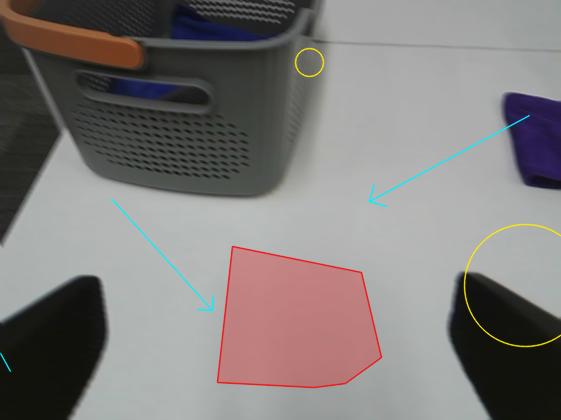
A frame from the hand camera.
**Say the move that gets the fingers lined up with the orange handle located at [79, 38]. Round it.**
6 inches to the left; 2 inches up

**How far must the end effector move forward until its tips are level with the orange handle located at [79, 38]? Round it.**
about 10 inches

